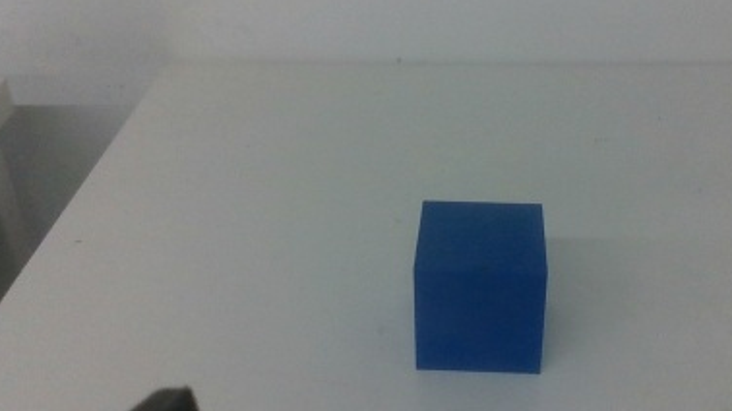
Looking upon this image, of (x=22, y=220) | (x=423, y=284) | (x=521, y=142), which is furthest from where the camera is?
(x=22, y=220)

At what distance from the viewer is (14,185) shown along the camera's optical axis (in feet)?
2.368

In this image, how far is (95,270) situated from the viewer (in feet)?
1.417

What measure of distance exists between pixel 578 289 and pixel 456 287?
92 millimetres

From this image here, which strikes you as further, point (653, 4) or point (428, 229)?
point (653, 4)

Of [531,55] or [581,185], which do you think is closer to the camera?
[581,185]

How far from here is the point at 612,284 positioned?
395mm

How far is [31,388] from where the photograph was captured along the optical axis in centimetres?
36.3

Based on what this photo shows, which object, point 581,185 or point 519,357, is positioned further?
point 581,185

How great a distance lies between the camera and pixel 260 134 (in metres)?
0.546

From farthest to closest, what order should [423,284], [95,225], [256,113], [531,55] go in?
[531,55] > [256,113] > [95,225] > [423,284]

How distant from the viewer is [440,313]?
335 mm

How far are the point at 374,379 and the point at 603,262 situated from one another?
0.130m

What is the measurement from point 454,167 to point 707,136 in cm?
15.6

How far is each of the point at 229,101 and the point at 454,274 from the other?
0.309m

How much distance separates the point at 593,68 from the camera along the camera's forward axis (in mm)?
607

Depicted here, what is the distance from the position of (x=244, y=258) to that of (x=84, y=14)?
0.977 ft

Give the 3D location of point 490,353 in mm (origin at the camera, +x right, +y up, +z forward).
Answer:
(49, -59, 344)

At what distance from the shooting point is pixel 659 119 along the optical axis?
533 mm

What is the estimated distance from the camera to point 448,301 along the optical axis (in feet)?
1.085

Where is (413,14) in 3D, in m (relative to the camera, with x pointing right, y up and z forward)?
(0.033, 0.133, 0.614)

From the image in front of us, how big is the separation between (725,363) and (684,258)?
75 mm

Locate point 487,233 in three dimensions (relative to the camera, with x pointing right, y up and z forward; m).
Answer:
(0.047, -0.011, 0.340)
